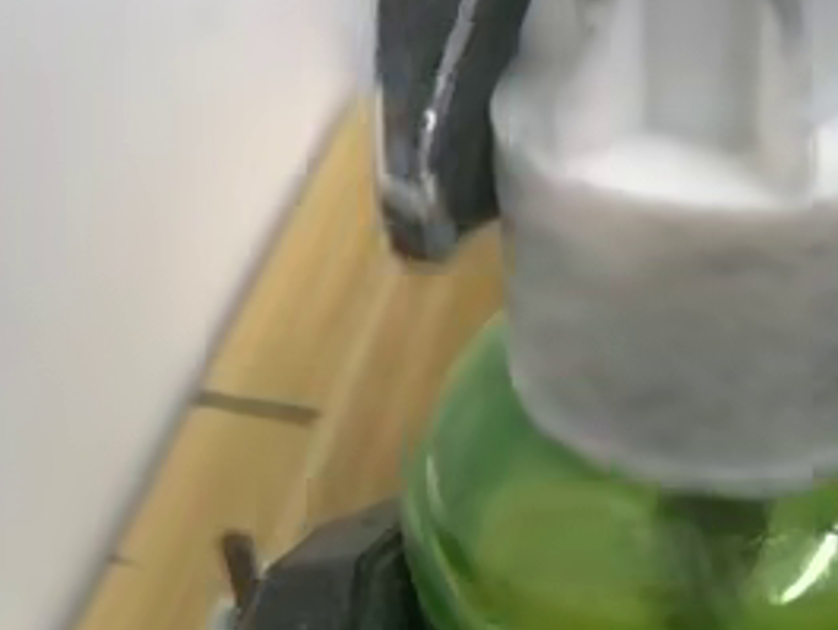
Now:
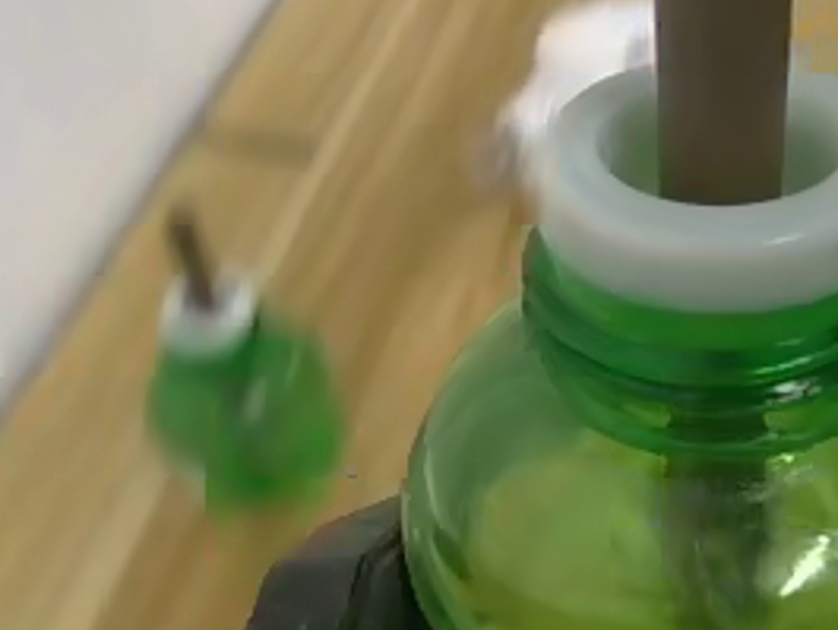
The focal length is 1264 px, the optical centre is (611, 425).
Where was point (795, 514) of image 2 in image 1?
moved
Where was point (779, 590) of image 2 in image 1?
moved
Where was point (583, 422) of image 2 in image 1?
moved
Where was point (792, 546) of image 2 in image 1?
moved
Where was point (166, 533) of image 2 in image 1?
out of view
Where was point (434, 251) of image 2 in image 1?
hidden
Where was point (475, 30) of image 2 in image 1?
[464, 286]
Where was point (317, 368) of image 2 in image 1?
out of view
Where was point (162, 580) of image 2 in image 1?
out of view
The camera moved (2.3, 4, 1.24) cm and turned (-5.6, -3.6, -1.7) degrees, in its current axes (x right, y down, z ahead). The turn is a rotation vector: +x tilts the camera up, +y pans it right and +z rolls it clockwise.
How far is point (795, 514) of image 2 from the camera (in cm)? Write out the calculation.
Same point in image 1: it moved, so can't triangulate
Depth by eye ≈ 7.4 cm
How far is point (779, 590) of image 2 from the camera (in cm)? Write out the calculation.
Same point in image 1: it moved, so can't triangulate
Depth by eye ≈ 7.4 cm
